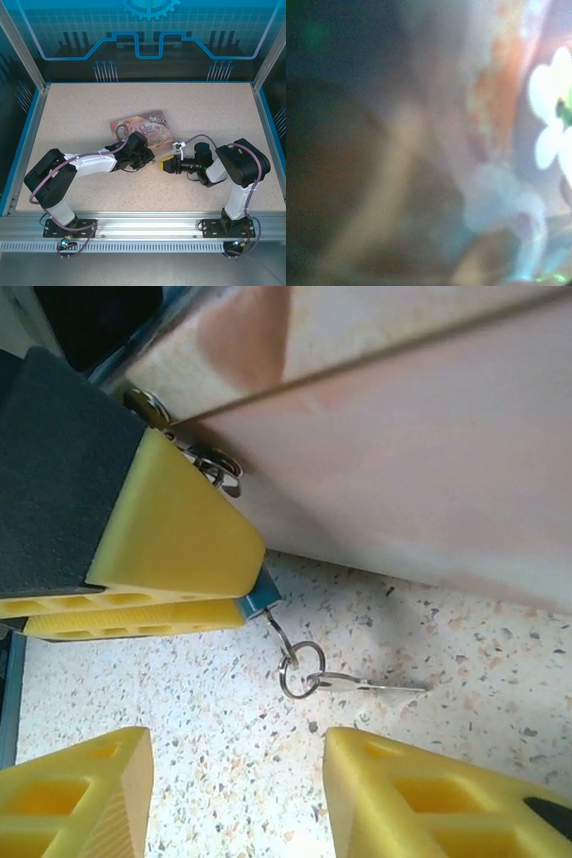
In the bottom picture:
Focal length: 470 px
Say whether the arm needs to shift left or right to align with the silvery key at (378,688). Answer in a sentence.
To line up with the silvery key at (378,688), the gripper must shift right.
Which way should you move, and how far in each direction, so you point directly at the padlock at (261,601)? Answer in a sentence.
Before approaching the padlock at (261,601), the arm must first move 0.6cm right and 1.8cm up.
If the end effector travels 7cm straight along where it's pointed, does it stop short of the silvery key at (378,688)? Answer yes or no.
No
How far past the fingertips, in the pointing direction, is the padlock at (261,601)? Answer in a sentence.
Moving straight along its axis, the tool tip reaches the level of the padlock at (261,601) after 2.9cm.
